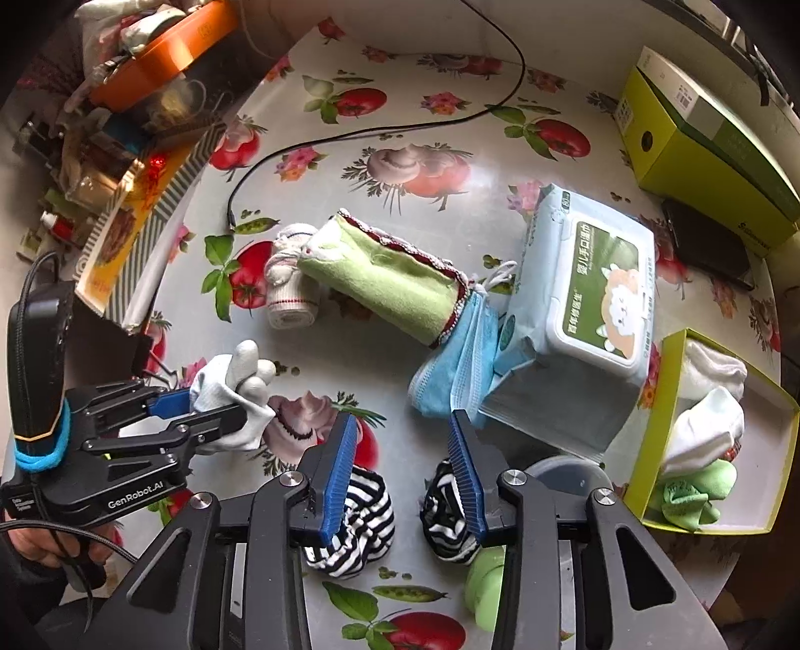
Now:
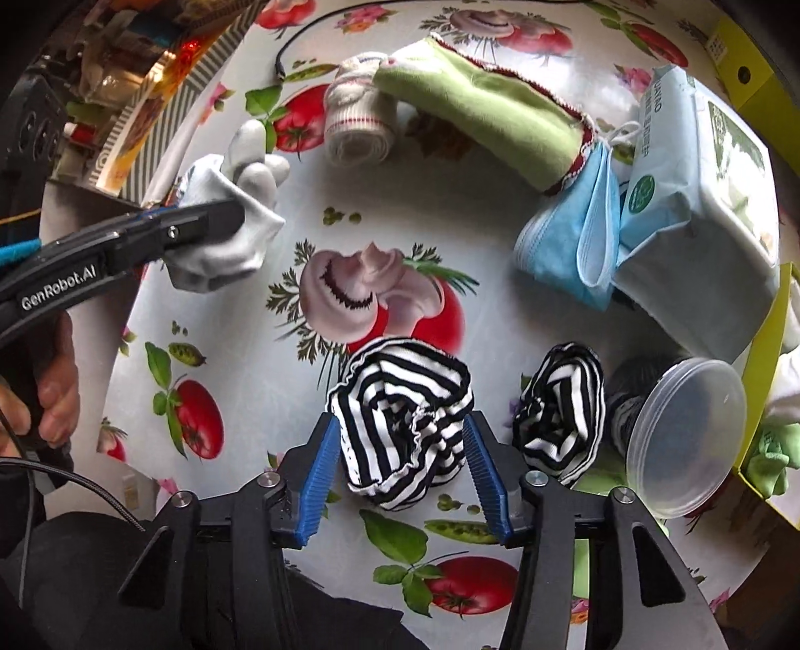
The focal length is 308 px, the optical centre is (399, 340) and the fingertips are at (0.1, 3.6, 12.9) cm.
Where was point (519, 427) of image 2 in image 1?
[425, 517]
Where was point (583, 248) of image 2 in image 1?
[456, 388]
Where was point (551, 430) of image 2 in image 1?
[447, 517]
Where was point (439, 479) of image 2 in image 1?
[373, 556]
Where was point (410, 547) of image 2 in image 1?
[365, 608]
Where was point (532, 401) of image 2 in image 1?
[428, 499]
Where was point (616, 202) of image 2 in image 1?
[492, 337]
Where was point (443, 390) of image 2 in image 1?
[367, 495]
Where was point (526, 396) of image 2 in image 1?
[427, 495]
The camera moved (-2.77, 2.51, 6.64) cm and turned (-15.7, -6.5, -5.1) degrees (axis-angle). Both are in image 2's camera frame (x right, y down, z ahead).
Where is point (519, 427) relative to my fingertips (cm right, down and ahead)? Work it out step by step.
In image 1: (425, 517)
Lens distortion: too large to triangulate
Depth by eye ≈ 13.7 cm
Right of the camera ≈ 5.8 cm
Down from the camera ≈ 4.2 cm
Offset = (right, down, depth) − fingertips = (5.8, 4.2, 13.7) − (0.1, 3.6, 12.9) = (5.7, 0.6, 0.8) cm
Between the fingers? no
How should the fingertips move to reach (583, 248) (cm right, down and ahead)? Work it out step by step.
In image 1: (456, 388)
Lens distortion: too large to triangulate
Depth by eye ≈ 11.7 cm
Right of the camera ≈ 8.3 cm
Down from the camera ≈ -4.2 cm
Offset = (right, down, depth) − fingertips = (8.3, -4.2, 11.7) − (0.1, 3.6, 12.9) = (8.2, -7.8, -1.2) cm
Between the fingers? no
